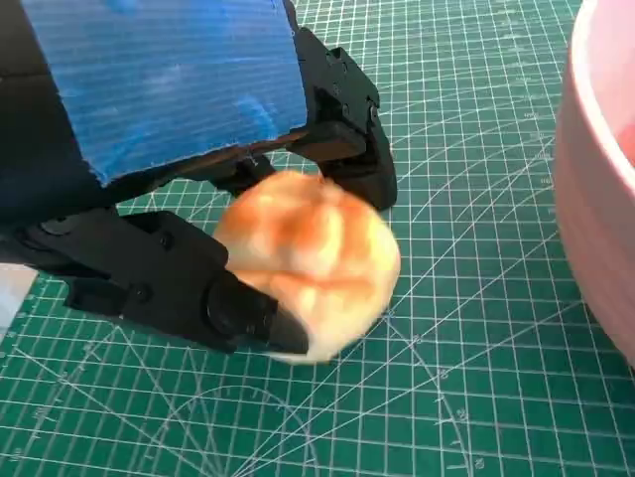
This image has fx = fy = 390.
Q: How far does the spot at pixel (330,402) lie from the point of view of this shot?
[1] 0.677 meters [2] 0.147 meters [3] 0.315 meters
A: 2
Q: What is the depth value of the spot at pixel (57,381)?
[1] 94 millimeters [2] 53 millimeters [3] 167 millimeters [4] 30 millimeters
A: 3
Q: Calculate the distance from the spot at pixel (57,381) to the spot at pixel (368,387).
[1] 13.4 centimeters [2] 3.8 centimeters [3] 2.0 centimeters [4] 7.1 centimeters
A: 1
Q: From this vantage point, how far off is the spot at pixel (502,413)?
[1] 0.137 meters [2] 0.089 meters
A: 1
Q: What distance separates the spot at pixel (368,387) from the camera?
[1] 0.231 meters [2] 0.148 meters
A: 2
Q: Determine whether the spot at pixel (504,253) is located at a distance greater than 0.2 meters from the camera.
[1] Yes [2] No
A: 2
